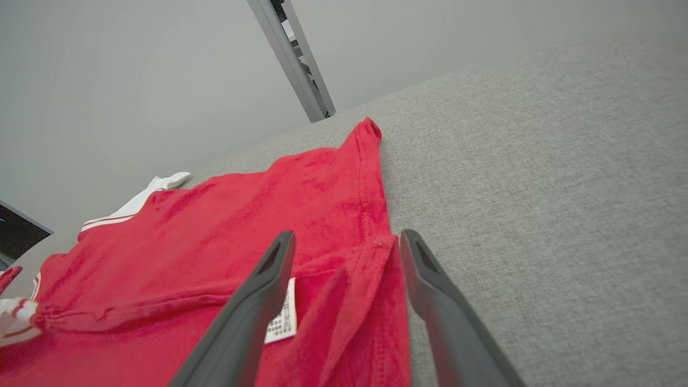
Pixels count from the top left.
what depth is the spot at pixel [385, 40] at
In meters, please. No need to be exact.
0.51 m.
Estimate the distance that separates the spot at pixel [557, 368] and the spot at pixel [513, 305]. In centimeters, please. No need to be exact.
3 cm.
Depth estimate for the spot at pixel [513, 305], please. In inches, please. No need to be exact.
5 in.
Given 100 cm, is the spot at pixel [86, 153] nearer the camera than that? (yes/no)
Yes.
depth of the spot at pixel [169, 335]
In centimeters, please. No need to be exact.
16 cm.
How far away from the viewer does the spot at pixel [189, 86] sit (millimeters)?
553 mm.
